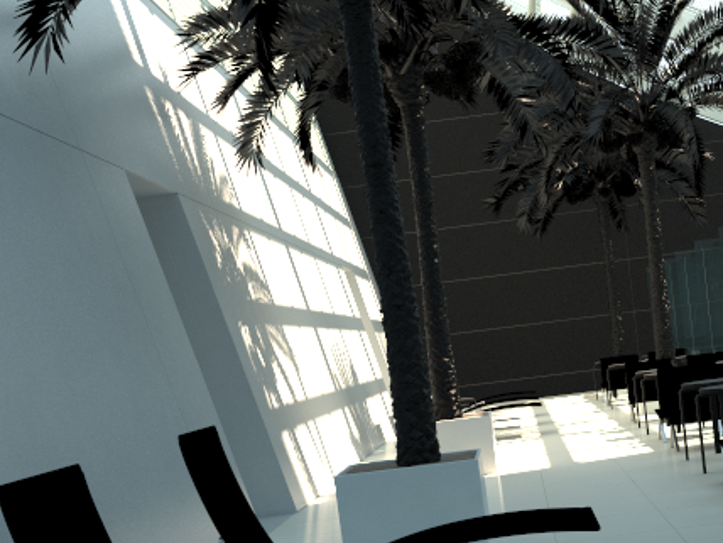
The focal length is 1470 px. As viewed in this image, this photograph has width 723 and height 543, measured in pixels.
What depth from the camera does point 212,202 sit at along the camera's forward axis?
16.6 metres

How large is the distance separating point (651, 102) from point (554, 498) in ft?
39.0

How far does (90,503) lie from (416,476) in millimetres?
4587

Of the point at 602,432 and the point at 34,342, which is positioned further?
the point at 602,432

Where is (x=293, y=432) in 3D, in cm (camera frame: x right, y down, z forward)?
(-74, 174, 1605)

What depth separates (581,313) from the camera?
34.9 metres

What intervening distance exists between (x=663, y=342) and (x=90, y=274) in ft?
48.0

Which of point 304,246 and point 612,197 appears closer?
point 304,246

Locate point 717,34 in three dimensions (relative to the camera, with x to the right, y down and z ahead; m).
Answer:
(5.32, -3.50, 22.49)

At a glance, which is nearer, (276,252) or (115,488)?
(115,488)

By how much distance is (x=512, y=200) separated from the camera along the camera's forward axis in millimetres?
35220

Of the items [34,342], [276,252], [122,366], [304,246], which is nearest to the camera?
[34,342]

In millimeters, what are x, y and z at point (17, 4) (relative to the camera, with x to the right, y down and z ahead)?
(-2451, -1867, 11460)

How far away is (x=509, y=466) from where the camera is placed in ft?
55.0

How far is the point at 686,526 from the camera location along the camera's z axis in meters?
9.85

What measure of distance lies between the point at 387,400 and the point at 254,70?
11.6m

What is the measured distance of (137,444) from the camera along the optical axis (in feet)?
32.5

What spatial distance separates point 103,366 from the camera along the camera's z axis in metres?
9.86

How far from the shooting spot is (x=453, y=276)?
3528 cm

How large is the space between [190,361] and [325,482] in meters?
4.84

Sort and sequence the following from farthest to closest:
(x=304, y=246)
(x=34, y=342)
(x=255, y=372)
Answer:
(x=304, y=246) → (x=255, y=372) → (x=34, y=342)

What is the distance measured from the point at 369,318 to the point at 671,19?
1014 cm

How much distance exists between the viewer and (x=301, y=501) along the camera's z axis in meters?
15.0
